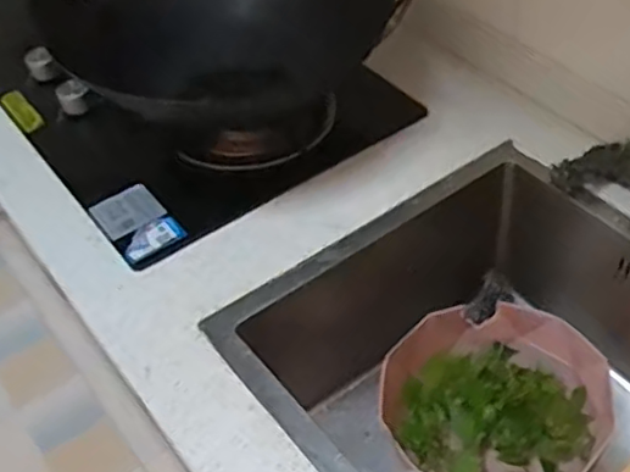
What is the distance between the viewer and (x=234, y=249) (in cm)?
78.8

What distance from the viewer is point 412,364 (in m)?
0.86

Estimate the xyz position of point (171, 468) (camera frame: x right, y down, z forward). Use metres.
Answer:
(-0.257, 0.423, 1.328)

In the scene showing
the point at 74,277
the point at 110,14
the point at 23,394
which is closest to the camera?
the point at 74,277

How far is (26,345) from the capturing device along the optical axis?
1.59m

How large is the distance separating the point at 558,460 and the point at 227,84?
65.6cm

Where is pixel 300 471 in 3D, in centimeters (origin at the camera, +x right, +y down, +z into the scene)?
(-1.2, 19.6, 59.8)

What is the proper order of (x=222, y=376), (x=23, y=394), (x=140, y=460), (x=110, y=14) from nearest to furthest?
(x=222, y=376), (x=110, y=14), (x=140, y=460), (x=23, y=394)

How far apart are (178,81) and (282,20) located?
0.516 ft

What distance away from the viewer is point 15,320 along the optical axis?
160.4cm

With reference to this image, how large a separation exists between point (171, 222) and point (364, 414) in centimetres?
31.0

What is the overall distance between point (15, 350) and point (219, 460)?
1107mm

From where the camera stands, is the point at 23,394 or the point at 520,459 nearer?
the point at 520,459

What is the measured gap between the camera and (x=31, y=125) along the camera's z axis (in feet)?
3.29

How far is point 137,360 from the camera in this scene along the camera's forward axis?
70.9cm

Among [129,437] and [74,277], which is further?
[129,437]

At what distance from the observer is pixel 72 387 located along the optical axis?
1553 mm

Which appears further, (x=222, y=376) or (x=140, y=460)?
(x=140, y=460)

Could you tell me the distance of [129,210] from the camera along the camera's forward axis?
835 millimetres

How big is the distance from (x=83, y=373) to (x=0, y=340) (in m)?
0.18

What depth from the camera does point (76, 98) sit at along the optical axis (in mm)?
957

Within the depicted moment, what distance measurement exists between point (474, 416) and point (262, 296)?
0.876 feet

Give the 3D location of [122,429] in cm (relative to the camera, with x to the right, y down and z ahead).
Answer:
(-38.2, 39.4, 149.9)
